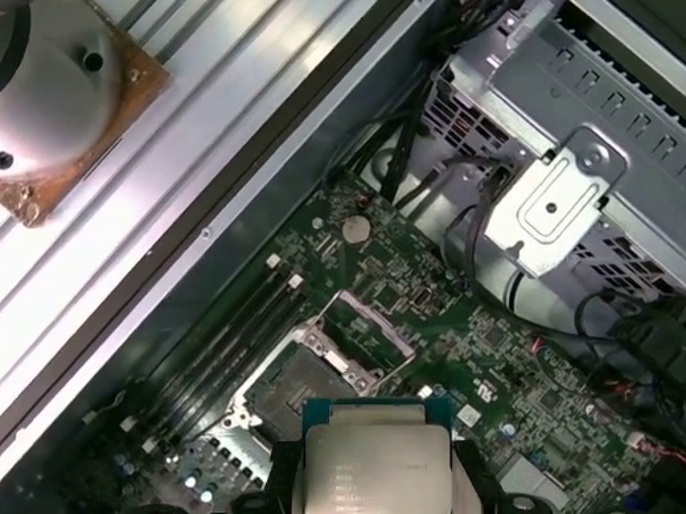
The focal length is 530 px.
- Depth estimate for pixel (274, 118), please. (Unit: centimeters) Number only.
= 22.6
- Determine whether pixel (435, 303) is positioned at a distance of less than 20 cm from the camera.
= No
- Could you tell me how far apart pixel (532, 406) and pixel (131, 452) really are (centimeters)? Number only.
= 28.2
